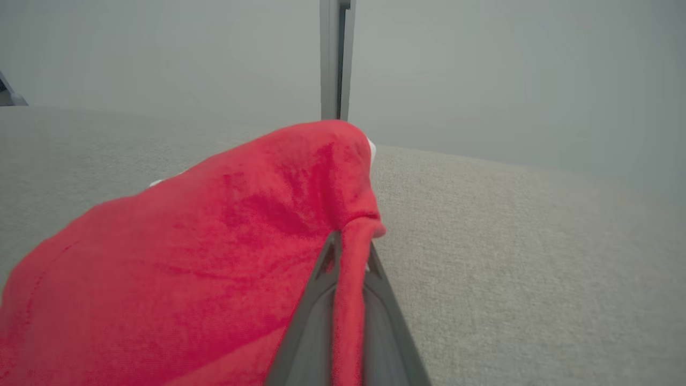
Operator: What's the camera depth reading for the spot at pixel (491, 242)? No need to be exact.
Robot: Around 7 inches
Operator: Estimate how far from the lens the spot at pixel (541, 104) is. No need to be exact.
Robot: Around 20 inches
Operator: the depth at the spot at pixel (110, 24)? No need to be exact.
Robot: Around 22 inches
Operator: The spot at pixel (459, 159) is how far from the spot at pixel (553, 96)? No need to be exact.
Robot: Around 15 inches
